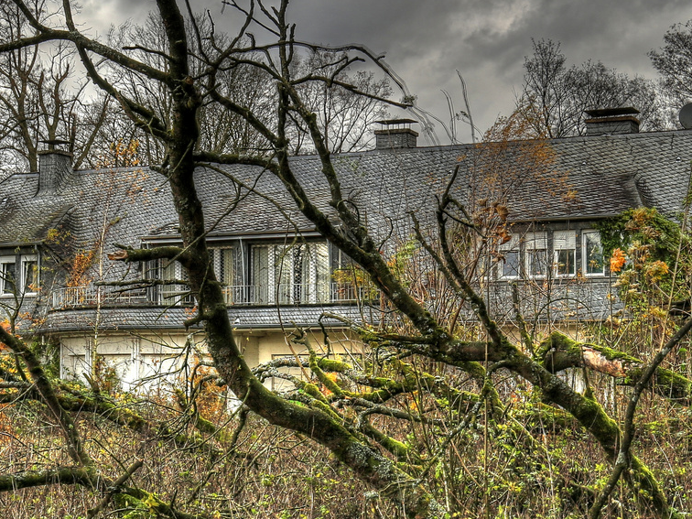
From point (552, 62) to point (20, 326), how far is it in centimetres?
2035

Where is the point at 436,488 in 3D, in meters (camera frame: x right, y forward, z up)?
(0.40, 4.59, -1.00)

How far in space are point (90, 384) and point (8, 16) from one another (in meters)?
20.9

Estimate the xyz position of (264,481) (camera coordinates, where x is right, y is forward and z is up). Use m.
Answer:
(-0.39, 5.01, -1.06)

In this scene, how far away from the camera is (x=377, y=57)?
3.67 m

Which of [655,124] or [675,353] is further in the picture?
[655,124]

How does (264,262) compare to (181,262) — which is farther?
(264,262)

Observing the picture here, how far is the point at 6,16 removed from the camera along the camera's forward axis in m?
24.3

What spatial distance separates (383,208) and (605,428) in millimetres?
15347

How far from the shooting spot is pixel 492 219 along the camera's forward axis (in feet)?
31.0

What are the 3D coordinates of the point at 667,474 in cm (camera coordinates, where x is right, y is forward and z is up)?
(153, 496, -102)

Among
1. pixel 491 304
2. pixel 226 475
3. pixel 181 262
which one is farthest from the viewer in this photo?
pixel 491 304

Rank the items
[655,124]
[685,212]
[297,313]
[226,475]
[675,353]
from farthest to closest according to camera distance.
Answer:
[655,124] → [297,313] → [685,212] → [675,353] → [226,475]

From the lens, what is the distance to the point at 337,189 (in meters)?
4.18

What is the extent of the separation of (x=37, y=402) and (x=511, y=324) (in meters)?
2.47

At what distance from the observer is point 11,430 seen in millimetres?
6266

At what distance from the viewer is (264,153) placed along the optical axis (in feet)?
14.5

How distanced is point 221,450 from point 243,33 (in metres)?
2.35

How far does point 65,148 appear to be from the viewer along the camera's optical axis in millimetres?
25754

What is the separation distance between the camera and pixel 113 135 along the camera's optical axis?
25729mm

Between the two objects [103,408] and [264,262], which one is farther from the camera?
[264,262]

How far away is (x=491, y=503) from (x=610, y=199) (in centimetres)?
1545

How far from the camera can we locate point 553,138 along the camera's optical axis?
73.4ft
